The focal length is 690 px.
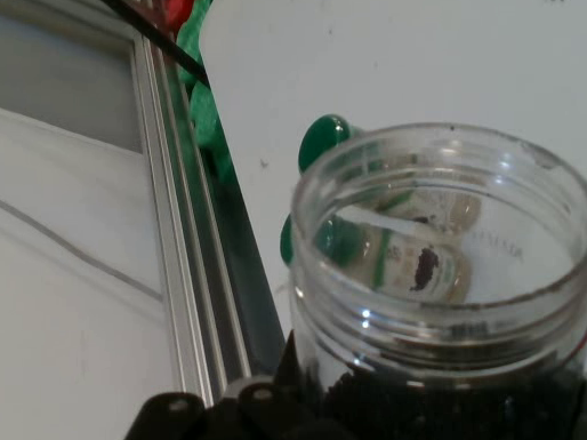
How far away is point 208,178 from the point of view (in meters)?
0.875

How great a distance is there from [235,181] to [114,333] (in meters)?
0.300

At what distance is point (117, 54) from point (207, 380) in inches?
27.41

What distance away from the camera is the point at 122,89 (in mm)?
1075

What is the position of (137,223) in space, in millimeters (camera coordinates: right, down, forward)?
(-195, 4, 860)

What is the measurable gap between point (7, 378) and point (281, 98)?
351 mm

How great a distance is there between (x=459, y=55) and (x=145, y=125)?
1.983 feet

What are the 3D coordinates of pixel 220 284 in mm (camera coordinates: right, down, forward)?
(-77, 68, 729)

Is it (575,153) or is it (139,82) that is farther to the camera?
(139,82)

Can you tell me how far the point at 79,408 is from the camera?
63.0 cm

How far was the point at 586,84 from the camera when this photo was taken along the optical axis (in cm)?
34.9

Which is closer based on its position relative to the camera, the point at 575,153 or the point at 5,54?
the point at 575,153

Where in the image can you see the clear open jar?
(444,273)

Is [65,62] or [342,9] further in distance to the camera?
[65,62]

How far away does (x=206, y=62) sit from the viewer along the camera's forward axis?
79.4cm

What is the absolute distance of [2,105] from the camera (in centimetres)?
88.9

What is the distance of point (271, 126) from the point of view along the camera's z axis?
0.621 meters

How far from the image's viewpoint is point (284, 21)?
64.9 centimetres
